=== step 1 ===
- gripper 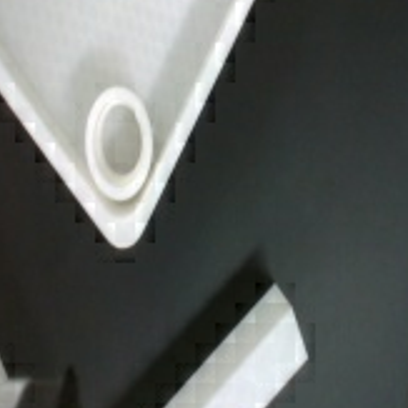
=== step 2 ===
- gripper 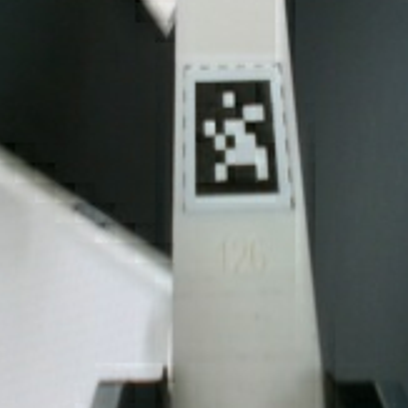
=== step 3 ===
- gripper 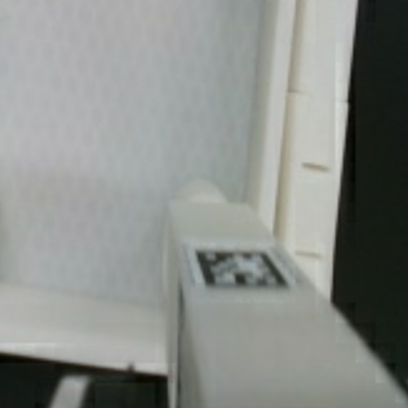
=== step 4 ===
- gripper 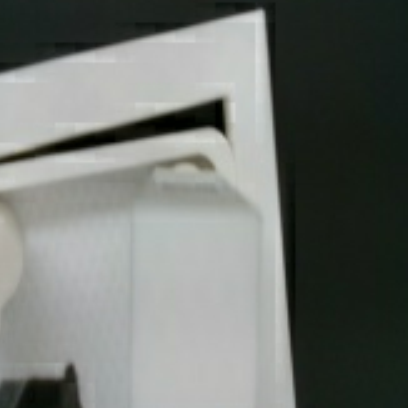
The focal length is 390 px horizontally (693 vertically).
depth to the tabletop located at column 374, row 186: 22.5 centimetres
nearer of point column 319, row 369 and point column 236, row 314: point column 236, row 314
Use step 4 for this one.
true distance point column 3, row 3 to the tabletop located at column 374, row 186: 20.8 centimetres
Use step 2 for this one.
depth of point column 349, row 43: 28.5 centimetres
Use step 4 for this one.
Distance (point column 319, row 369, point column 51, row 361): 15.0 centimetres
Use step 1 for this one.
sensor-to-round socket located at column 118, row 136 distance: 22.7 centimetres
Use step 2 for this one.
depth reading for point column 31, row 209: 27.1 centimetres
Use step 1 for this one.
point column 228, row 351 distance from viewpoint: 23.0 centimetres
